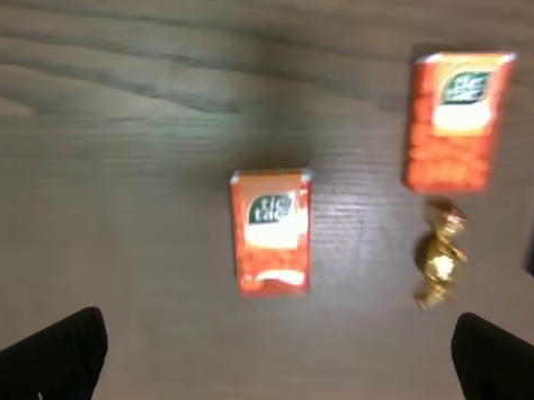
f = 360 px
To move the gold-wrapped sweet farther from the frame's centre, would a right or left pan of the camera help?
left
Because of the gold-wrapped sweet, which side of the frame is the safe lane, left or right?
left
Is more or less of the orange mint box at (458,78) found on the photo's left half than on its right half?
less
